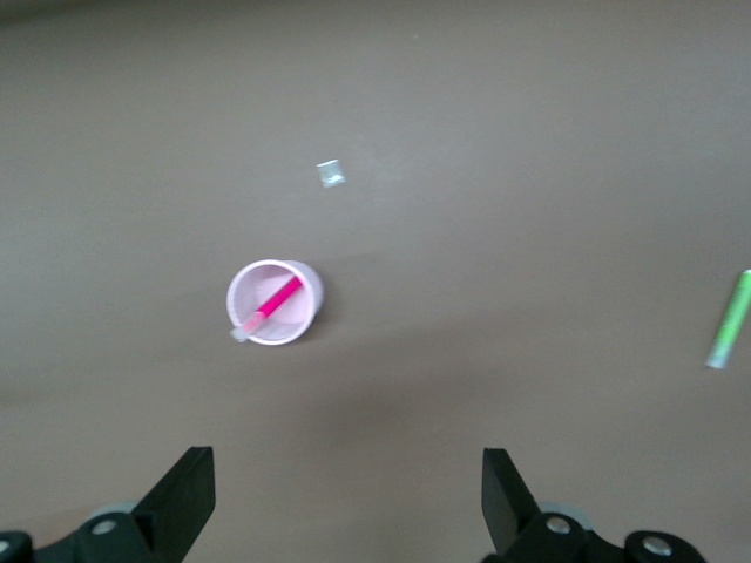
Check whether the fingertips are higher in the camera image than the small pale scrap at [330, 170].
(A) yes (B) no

(B)

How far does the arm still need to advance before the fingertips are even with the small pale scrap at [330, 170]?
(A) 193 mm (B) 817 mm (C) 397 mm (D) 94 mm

(C)

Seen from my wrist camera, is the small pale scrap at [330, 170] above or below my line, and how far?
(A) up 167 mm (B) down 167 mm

(A)

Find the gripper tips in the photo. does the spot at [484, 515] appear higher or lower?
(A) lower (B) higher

(A)

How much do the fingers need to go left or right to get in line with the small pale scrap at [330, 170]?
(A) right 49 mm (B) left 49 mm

(B)

